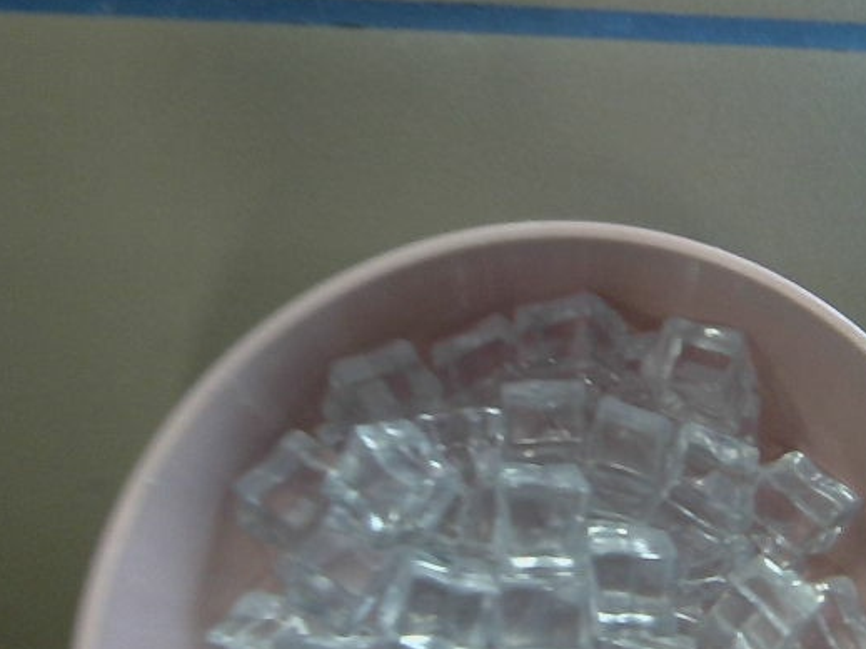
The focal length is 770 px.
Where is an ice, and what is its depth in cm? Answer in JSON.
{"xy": [541, 533], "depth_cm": 20.1}
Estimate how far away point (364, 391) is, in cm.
20.8
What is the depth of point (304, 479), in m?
0.202
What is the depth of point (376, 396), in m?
0.209
